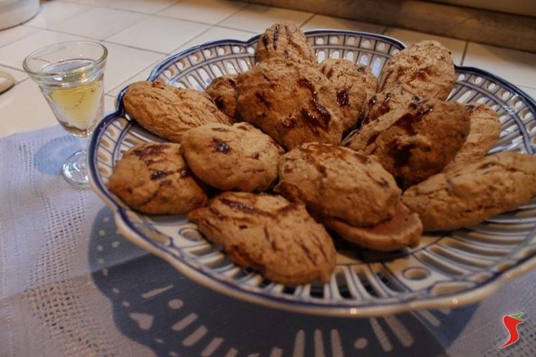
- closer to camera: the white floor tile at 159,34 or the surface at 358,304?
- The surface at 358,304 is closest.
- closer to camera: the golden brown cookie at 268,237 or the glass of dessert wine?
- The golden brown cookie is closest.
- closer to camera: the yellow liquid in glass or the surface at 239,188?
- The surface at 239,188 is closest.
